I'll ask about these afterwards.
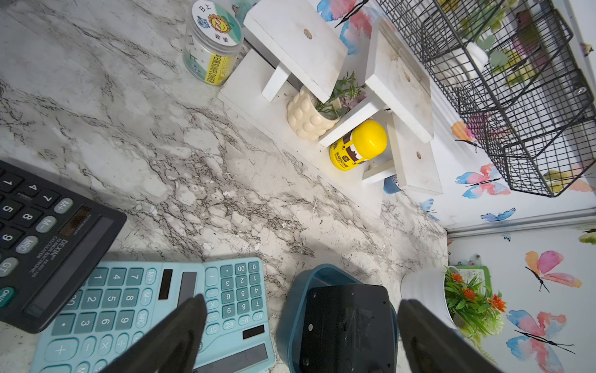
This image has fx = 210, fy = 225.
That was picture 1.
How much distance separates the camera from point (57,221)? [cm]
22.6 centimetres

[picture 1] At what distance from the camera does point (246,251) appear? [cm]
35.4 centimetres

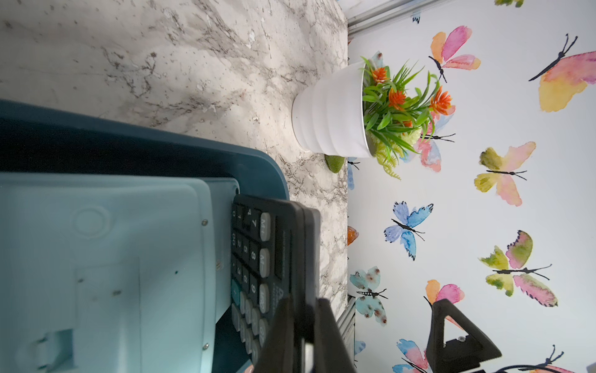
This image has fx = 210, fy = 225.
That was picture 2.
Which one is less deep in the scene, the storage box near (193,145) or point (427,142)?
the storage box near (193,145)

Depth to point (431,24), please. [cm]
48.2 centimetres

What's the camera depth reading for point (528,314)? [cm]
43.9 centimetres

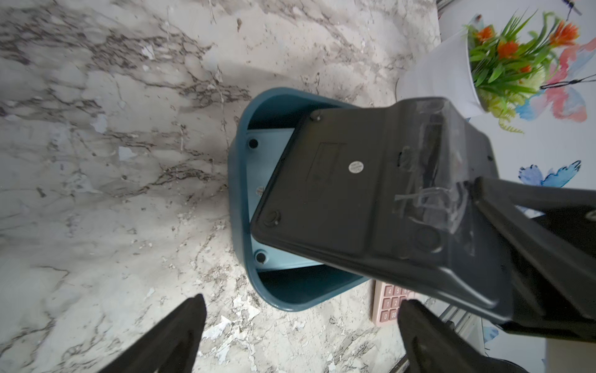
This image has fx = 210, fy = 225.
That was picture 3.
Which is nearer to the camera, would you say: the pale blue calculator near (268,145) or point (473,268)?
point (473,268)

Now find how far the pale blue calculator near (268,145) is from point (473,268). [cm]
15.2 centimetres

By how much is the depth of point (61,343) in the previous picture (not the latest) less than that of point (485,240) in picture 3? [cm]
2.0 centimetres

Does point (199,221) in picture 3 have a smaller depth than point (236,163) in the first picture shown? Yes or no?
yes

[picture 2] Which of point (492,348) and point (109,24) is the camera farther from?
point (492,348)

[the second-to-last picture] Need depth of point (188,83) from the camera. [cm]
18.7 centimetres

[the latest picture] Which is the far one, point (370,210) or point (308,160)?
point (308,160)

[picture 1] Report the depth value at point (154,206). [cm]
29.7 centimetres

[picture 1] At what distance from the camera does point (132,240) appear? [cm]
27.6 centimetres

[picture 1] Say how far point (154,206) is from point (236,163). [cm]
14.3 centimetres

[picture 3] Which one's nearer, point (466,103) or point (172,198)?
point (172,198)

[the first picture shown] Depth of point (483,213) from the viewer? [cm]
68.2 centimetres

